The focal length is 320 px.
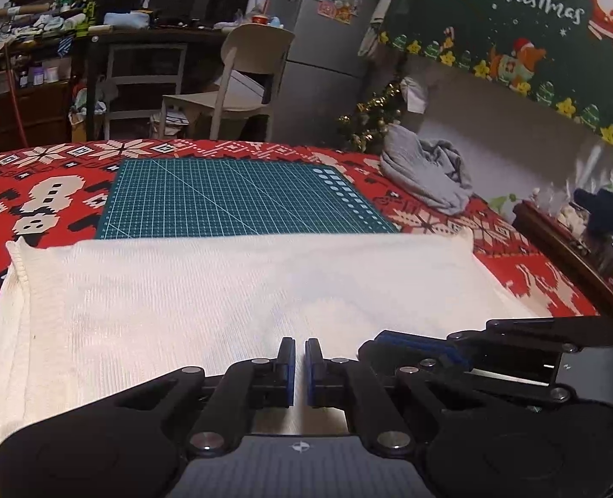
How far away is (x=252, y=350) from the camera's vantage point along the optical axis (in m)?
0.158

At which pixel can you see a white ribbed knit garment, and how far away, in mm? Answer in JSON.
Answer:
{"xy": [216, 283], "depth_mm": 189}

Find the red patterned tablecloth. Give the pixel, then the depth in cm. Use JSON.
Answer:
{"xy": [46, 180], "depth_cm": 26.9}

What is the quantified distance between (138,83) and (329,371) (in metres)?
1.897

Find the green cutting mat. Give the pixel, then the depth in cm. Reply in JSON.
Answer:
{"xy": [225, 198], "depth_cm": 31.3}

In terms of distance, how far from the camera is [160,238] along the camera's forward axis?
0.692 ft

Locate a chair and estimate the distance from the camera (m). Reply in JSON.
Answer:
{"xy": [238, 82], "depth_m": 1.439}

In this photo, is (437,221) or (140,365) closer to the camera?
(140,365)

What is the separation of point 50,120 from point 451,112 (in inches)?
77.62

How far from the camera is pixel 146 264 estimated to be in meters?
0.184

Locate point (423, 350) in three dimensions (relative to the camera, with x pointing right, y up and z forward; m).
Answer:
(0.057, -0.049, 0.141)

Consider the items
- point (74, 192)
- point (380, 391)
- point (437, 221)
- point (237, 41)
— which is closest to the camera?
point (380, 391)

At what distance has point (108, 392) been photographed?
11.0 centimetres

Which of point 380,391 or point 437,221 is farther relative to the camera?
point 437,221

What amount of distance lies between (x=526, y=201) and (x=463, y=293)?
0.723 metres

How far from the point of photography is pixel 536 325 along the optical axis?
127mm

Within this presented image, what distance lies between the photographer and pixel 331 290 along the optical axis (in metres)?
0.211

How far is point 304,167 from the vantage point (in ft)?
1.425

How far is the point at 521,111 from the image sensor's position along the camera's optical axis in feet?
3.119

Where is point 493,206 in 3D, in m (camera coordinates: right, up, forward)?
(0.770, 0.188, 1.142)

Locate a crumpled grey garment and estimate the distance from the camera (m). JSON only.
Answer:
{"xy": [425, 172], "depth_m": 0.479}

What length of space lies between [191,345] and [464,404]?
0.420ft
